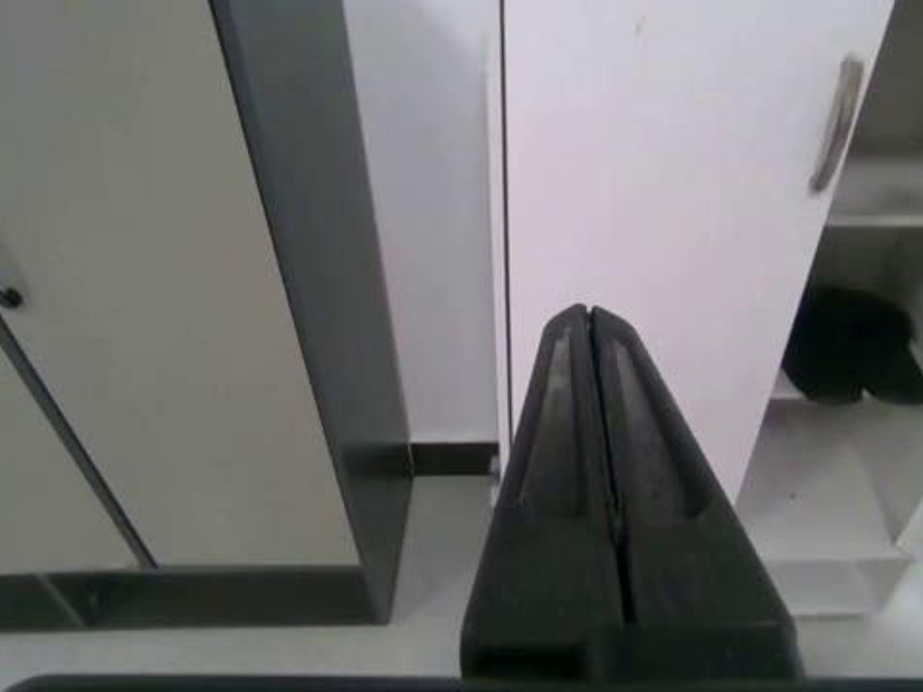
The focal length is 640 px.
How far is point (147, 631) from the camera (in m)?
0.796
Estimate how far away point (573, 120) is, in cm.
39.5
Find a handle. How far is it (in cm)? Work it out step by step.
Position in the image: (850, 68)
Edges: (821, 190), (856, 58)
Span in pixels = √((856 - 821)² + (190 - 58)²) = 137 px
True span ≈ 8.3 cm
Depth = focal length × true span / span in pixels = 640 × 8.3 / 137 = 38.8 cm
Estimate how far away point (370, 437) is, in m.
0.699
